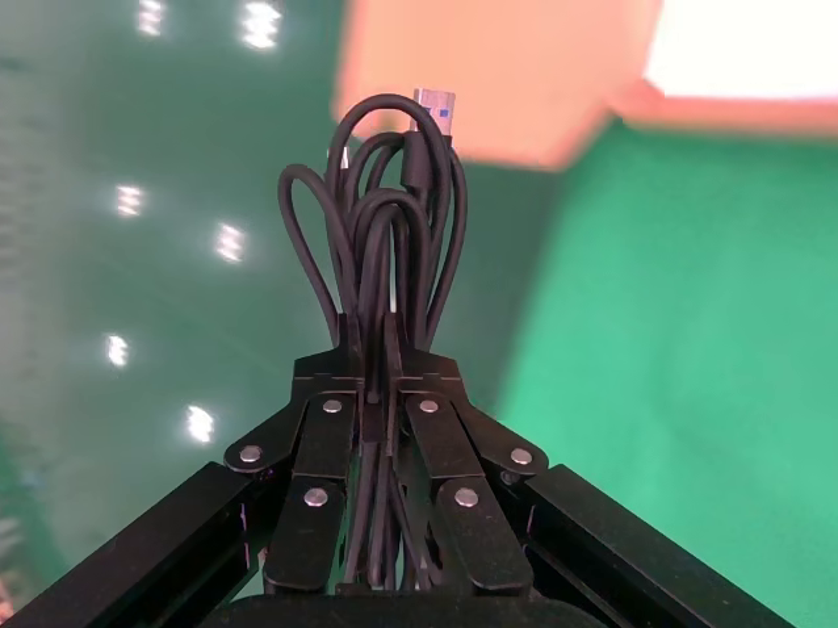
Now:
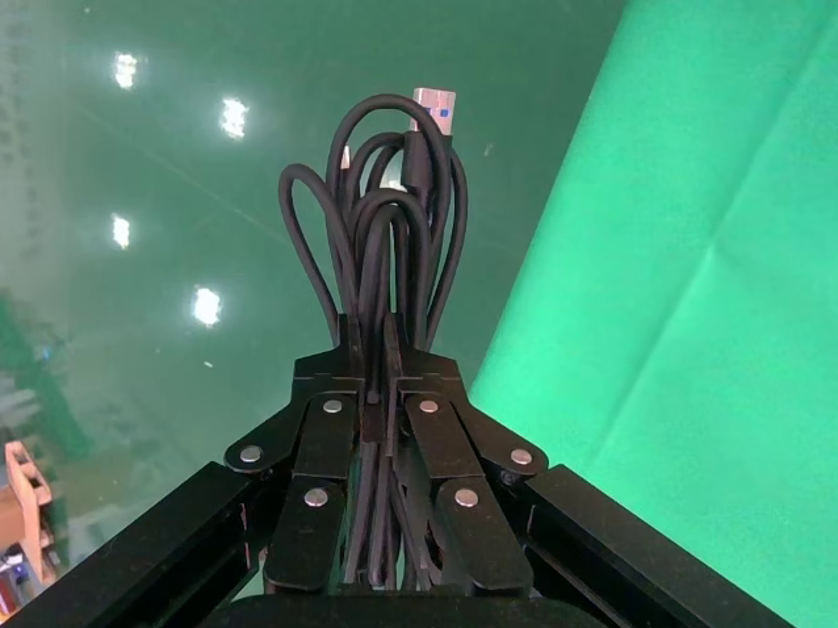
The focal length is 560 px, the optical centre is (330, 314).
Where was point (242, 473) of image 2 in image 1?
on the gripper
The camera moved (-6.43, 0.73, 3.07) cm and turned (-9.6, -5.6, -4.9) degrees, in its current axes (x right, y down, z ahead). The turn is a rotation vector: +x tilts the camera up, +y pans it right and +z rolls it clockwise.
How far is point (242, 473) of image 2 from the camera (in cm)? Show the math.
Match in image 1: it moves with the camera, so can't triangulate
Depth by eye ~ 10.1 cm
